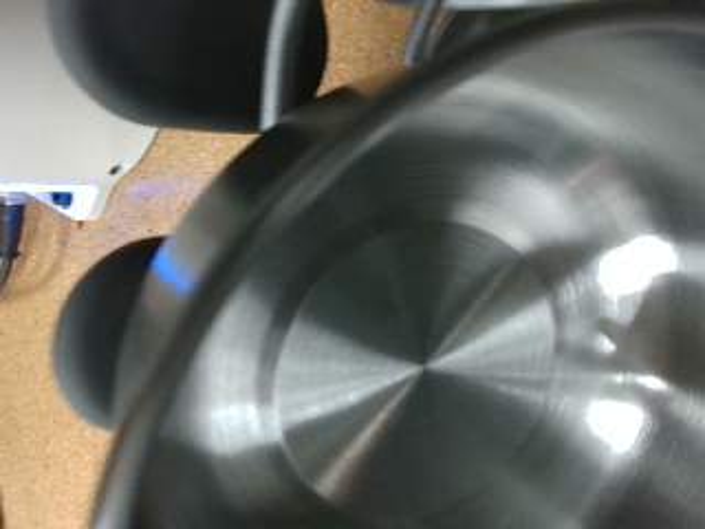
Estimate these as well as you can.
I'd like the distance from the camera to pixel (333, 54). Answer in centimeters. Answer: 29.7 cm.
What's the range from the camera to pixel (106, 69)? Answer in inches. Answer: 4.5 in.
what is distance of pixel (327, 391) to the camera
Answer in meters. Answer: 0.133 m.
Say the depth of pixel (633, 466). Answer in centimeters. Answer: 15.8 cm.
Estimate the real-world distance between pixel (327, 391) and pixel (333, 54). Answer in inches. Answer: 7.9 in.
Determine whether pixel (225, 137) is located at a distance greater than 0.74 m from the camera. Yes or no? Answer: No.
